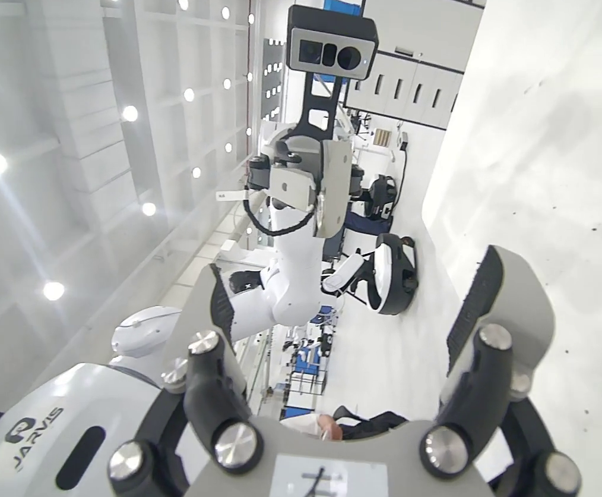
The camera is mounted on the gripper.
> Roughly how far is the surface at (566, 194) from the surface at (48, 401) in the actual scene? Use cm. Just the number.
58.9
> Quick one: the surface at (566, 194) or the surface at (24, 199), which is farther out from the camera?
surface at (24, 199)
> Does the surface at (151, 343) appear closer to the camera than the surface at (542, 93) in this picture?
no
> Is distance camera to the surface at (184, 398) smaller than 4 centimeters?
no
> I'd like to know the distance between the surface at (184, 398) and the surface at (101, 177). Use cm. Just the number.
424.5
